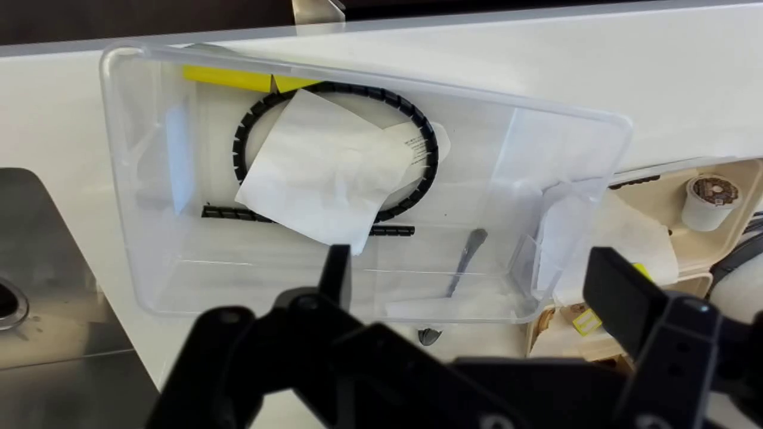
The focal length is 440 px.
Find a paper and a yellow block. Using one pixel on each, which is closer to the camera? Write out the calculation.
Paper: at (329, 164), depth ≈ 39.7 cm
Yellow block: at (231, 78), depth ≈ 34.1 cm
Comparison: 34.1 < 39.7
Answer: yellow block
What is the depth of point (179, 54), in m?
0.31
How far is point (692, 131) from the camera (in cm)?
45.0
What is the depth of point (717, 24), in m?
0.39
